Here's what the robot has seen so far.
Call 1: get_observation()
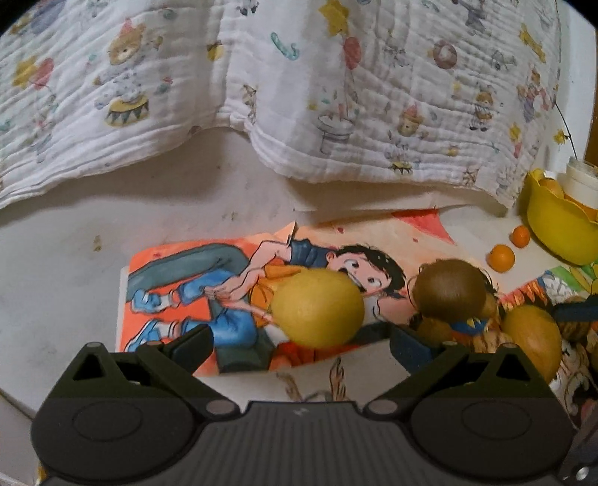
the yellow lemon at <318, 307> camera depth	175 millimeters
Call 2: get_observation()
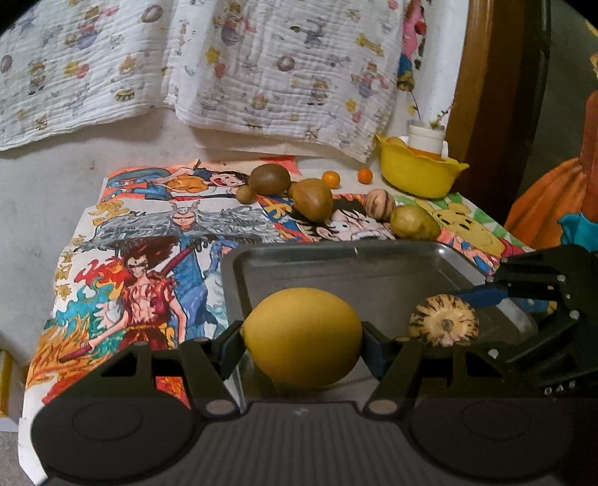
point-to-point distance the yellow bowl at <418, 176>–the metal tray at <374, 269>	331 millimeters
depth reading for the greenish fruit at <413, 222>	353 millimeters
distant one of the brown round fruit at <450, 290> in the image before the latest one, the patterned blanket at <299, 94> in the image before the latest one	the brown round fruit
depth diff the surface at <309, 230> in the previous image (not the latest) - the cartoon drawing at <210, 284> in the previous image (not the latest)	75 millimeters
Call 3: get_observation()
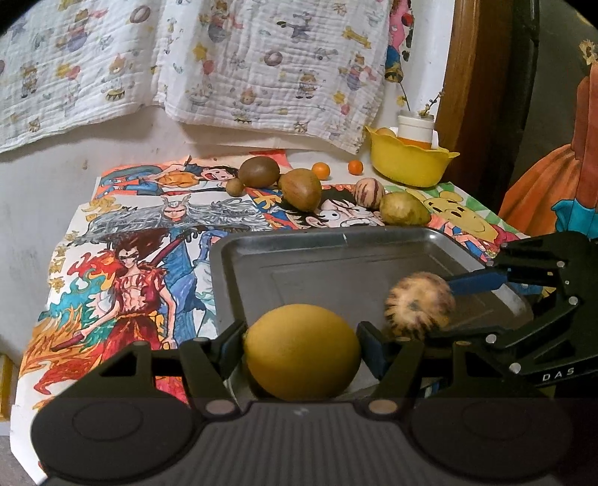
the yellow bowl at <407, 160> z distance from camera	520 millimeters
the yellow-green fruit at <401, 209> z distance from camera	356 millimeters
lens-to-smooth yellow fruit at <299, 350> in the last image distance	125 millimeters
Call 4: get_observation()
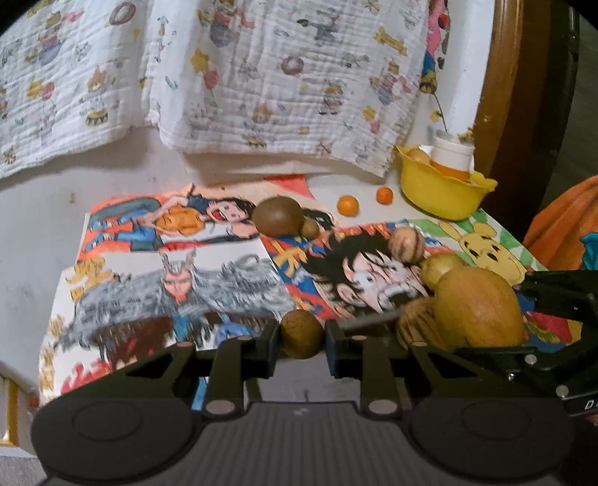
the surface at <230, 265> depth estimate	309 millimeters
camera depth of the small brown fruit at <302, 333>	134 millimeters
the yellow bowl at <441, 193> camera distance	452 millimeters
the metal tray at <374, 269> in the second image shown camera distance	305 millimeters
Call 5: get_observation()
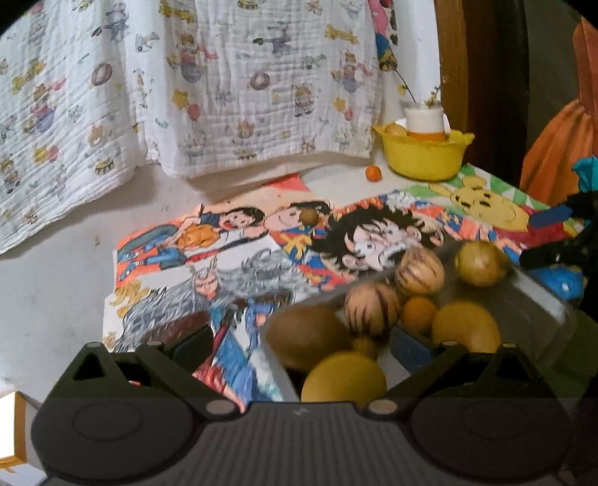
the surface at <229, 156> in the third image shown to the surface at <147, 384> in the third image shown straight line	531 millimeters
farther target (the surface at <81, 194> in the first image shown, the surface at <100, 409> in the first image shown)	the surface at <81, 194> in the first image shown
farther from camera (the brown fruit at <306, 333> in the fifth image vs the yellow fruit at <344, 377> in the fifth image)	the brown fruit
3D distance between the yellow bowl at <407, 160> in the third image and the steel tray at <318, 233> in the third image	343 millimeters
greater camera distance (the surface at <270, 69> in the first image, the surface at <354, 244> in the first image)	the surface at <354, 244> in the first image
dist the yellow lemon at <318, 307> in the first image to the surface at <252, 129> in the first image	134 millimeters
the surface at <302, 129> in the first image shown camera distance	169 millimeters
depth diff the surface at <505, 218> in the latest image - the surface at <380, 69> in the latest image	-110 millimeters
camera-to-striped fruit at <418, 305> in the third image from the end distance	183 millimeters
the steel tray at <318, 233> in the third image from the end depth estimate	307 millimeters
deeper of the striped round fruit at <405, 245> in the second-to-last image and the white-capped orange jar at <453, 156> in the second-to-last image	the white-capped orange jar
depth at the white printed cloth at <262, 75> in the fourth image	339 millimeters
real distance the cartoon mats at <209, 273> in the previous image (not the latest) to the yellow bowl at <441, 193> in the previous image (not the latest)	413 millimeters
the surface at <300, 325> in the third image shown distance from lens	132 millimeters
